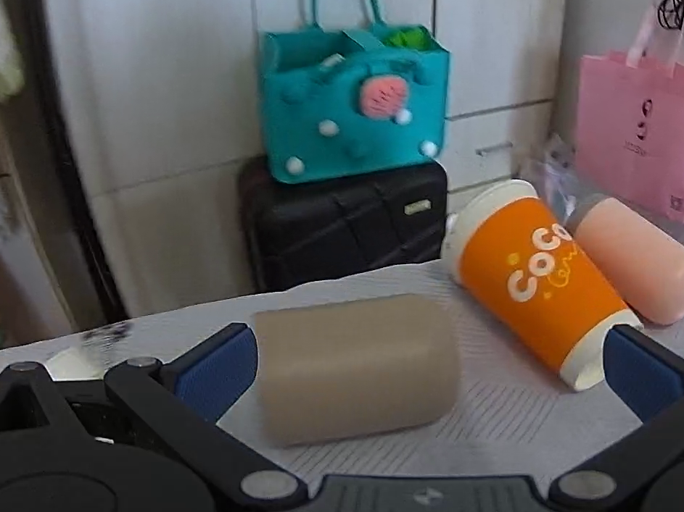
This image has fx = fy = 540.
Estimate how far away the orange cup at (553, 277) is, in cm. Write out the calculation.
Actual size ≈ 7.1 cm
Endpoints: (501, 320), (584, 253)
Apparent size = sqrt((584 - 501)^2 + (320 - 253)^2) = 107 px
Distance from the camera = focal length * actual size / apparent size = 540 * 7.1 / 107 = 35.8 cm
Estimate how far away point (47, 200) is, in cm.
98.3
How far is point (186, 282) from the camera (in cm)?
103.1
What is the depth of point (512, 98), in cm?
122.6
